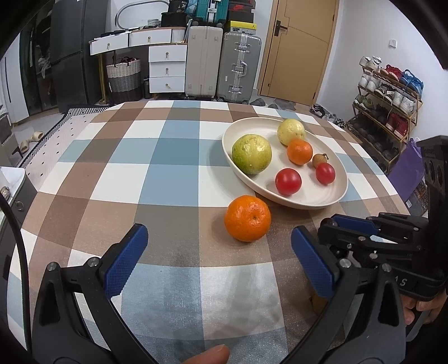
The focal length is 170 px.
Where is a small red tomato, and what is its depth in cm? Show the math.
Position in the image: (288, 181)
Edge pixels: (282, 169), (293, 193)
Size in pixels = √((293 - 282)² + (193 - 169)²) = 26 px
Actual size ≈ 3.4 cm
Distance = focal length · actual size / size in pixels = 170 · 3.4 / 26 = 22.2 cm
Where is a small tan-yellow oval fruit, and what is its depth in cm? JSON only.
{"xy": [291, 129], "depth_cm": 28.4}
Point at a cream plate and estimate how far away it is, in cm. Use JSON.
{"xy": [313, 195], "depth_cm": 23.1}
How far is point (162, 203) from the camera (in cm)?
19.6
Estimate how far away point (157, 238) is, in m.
0.163
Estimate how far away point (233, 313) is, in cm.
11.6
